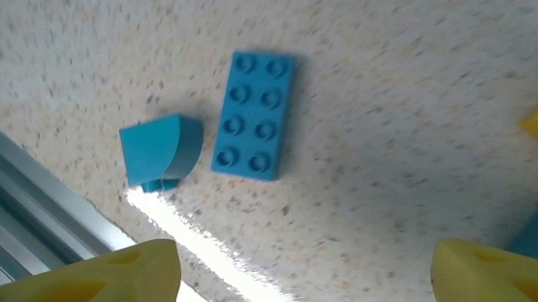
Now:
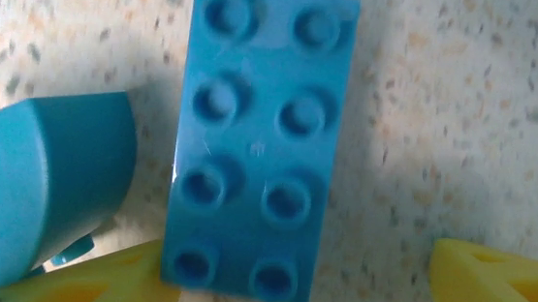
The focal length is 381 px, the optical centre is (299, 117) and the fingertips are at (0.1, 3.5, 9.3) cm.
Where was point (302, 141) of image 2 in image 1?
[268, 108]
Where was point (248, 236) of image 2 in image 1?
[246, 147]
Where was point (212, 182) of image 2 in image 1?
[234, 125]
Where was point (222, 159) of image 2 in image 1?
[238, 116]
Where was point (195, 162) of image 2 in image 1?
[228, 116]
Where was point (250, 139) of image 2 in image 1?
[249, 108]
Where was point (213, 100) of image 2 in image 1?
[236, 93]
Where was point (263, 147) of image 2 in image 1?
[253, 111]
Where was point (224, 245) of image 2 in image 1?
[236, 149]
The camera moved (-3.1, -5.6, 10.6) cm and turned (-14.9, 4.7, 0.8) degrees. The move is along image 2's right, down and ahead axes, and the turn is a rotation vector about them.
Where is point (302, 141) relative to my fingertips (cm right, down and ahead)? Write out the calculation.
In image 1: (268, 108)
Lens distortion: small
Corrected for the turn = (268, 108) rotated by (14.9, -4.7, -0.8) degrees = (233, 6)
Parallax in y = 6 - 141 = -135 px
Pixels from centre = 6 - 117 = -111 px
Depth = (focal length × move down - pixels from centre × move ahead) / parallax = (381 × (-5.6) - (-111) × 10.6) / (-135) = (-2133.6 - (-1176.6)) / (-135) = -957 / (-135) = 7.1 cm
Right of the camera = (x - centre x) × depth / focal length = (302 - 299) × 7.1 / 381 = 0.1 cm
Down from the camera = (y - centre y) × depth / focal length = (141 - 117) × 7.1 / 381 = 0.4 cm
Offset = (right, down, depth) - fingertips = (0.1, 0.4, 7.1) - (0.1, 3.5, 9.3) = (0.0, -3.1, -2.2) cm
If I closed now, would that point be between the fingertips? no
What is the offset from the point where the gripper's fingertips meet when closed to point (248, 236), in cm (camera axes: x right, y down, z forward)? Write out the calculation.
In image 1: (246, 147)
Lens distortion: small
Corrected for the turn = (246, 147) rotated by (14.9, -4.7, -0.8) degrees = (212, 48)
Parallax in y = 48 - 236 = -188 px
Pixels from centre = 48 - 117 = -69 px
Depth = (focal length × move down - pixels from centre × move ahead) / parallax = (381 × (-5.6) - (-69) × 10.6) / (-188) = (-2133.6 - (-731.4)) / (-188) = -1402.2 / (-188) = 7.5 cm
Right of the camera = (x - centre x) × depth / focal length = (248 - 299) × 7.5 / 381 = -1.0 cm
Down from the camera = (y - centre y) × depth / focal length = (236 - 117) × 7.5 / 381 = 2.3 cm
Offset = (right, down, depth) - fingertips = (-1.0, 2.3, 7.5) - (0.1, 3.5, 9.3) = (-1.1, -1.2, -1.8) cm
If I closed now, would that point be between the fingertips? no
